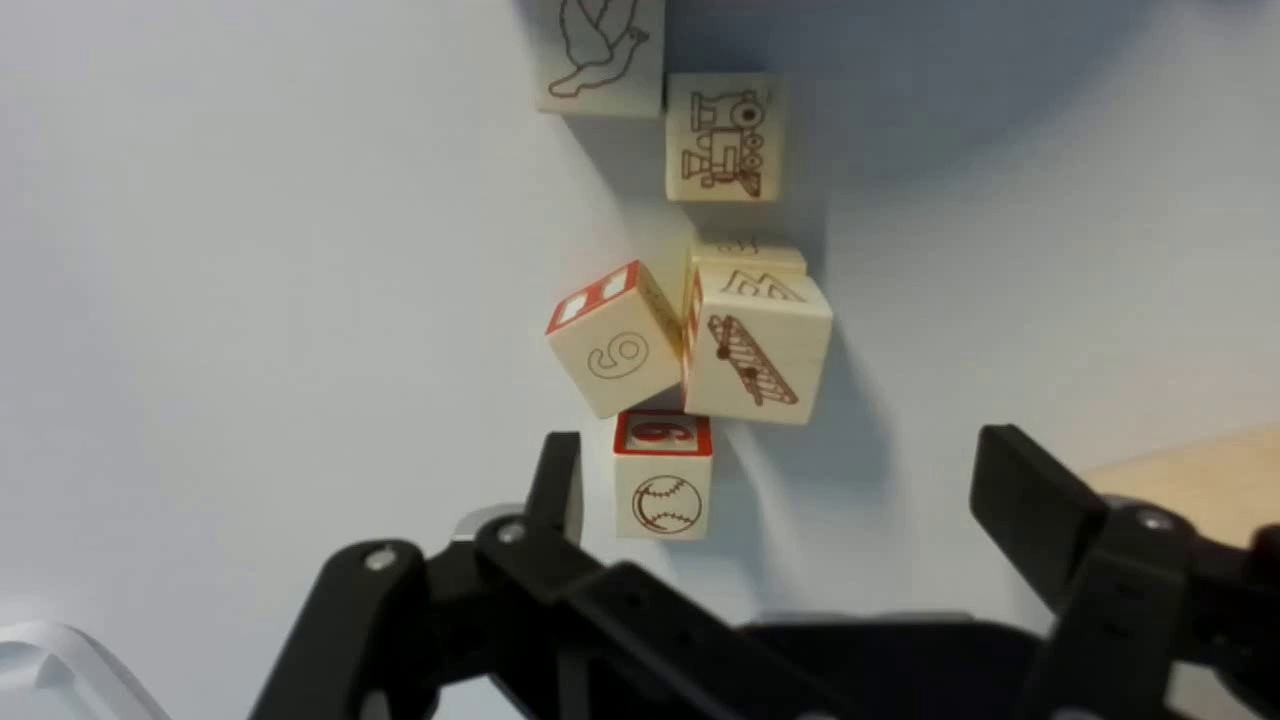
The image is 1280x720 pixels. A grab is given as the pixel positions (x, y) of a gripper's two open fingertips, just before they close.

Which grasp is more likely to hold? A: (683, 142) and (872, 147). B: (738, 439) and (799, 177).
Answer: B

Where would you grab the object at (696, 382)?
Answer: [[644, 310], [844, 322]]

